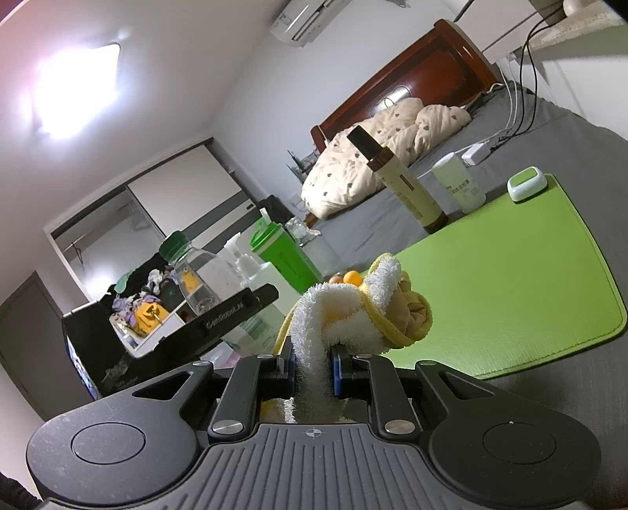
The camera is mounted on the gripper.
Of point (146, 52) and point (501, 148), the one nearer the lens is point (501, 148).
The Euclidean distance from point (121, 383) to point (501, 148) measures 679 millimeters.
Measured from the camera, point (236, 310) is 206 millimeters away.
